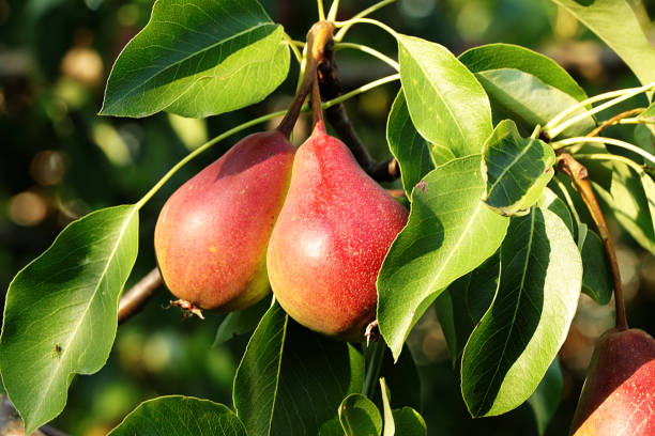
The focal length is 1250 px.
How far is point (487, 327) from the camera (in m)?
0.520
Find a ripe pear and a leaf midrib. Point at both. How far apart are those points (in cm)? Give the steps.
Ripe pear: at (331, 238), depth ≈ 51.4 cm
Leaf midrib: at (84, 314), depth ≈ 56.3 cm
Gap in the image plane ≈ 11.7 cm
Depth gap = 56.3 - 51.4 = 4.9 cm
Distance = √(gap in the image plane² + depth gap²) = √(11.7² + 4.9²) = 12.7 cm
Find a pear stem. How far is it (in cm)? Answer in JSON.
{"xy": [600, 224], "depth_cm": 56.2}
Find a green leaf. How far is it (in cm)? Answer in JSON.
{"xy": [523, 314], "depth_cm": 52.5}
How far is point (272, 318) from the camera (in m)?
0.569
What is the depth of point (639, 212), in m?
0.624
